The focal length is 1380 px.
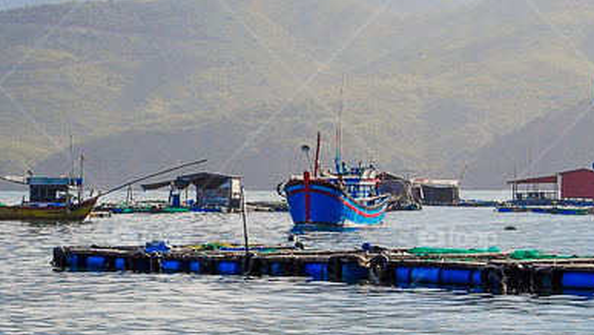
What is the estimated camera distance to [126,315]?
145 ft

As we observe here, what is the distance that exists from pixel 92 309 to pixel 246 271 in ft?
47.5

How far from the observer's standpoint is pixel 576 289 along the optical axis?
51290 millimetres

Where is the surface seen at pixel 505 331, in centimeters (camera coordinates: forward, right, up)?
(4005, 586, -464)

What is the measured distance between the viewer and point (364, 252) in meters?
60.4

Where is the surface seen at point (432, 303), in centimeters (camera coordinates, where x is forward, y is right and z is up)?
(4852, 462, -470)

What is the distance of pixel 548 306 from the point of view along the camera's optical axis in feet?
156

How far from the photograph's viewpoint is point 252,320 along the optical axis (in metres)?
42.7

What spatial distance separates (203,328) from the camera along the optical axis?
4037 cm

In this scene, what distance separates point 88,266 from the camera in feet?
215

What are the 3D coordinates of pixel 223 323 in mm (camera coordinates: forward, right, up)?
(41724, -2221, -4715)

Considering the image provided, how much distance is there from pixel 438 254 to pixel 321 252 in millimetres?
5226

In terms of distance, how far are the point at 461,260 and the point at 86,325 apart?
69.2 feet

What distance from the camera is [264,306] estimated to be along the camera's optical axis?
155 ft

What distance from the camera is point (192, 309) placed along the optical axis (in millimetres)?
46130
